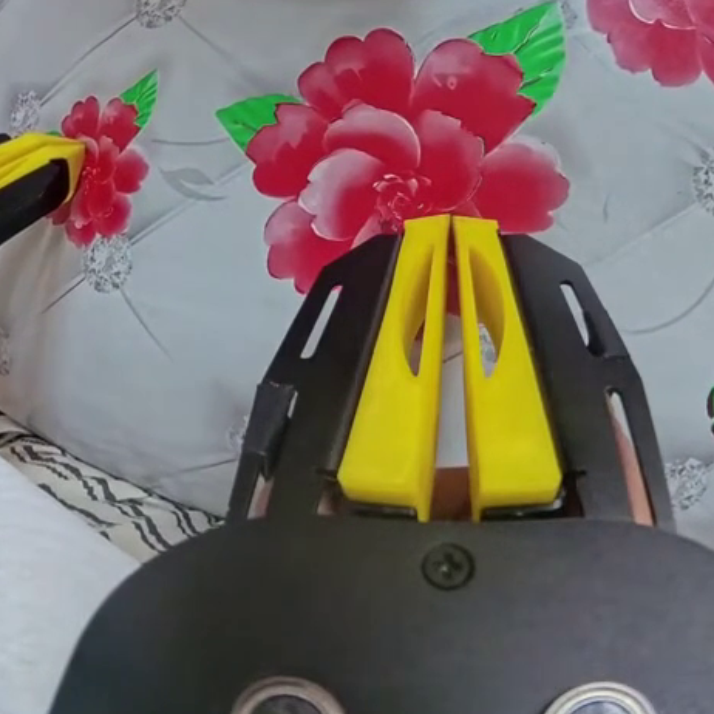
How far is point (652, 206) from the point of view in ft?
0.426

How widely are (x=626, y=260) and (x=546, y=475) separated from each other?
11.6cm

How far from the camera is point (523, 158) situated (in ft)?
0.448

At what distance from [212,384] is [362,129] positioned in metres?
0.122

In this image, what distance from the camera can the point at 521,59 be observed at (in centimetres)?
12.5

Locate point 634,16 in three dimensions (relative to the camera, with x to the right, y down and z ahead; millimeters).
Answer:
(107, -128, 107)

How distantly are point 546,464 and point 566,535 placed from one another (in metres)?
0.014

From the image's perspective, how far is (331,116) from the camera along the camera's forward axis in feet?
0.485

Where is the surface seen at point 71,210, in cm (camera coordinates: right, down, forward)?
(-14.6, -6.2, 18.6)

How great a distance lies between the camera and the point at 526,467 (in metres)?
0.064

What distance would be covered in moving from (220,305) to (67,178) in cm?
10.0

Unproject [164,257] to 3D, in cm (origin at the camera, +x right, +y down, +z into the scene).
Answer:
(-8.5, -3.9, 17.8)

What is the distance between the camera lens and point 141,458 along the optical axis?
0.681ft

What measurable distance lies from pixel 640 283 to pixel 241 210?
16.1 cm

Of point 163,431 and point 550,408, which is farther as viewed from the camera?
point 163,431

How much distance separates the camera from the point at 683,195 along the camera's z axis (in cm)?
12.5

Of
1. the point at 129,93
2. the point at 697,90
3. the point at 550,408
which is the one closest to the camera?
the point at 550,408

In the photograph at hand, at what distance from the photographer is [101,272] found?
187 mm

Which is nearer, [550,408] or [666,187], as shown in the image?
[550,408]

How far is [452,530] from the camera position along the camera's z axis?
55 millimetres

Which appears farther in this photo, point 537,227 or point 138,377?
point 138,377

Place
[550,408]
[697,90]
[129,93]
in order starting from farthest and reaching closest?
[129,93], [697,90], [550,408]

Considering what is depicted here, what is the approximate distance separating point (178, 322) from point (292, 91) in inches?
4.23
